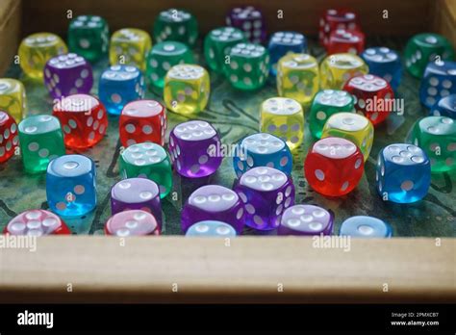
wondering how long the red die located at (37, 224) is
about 0.7 inches
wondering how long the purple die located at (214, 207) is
about 0.7 inches
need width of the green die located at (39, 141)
about 0.6 inches
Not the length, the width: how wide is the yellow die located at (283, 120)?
about 0.6 inches
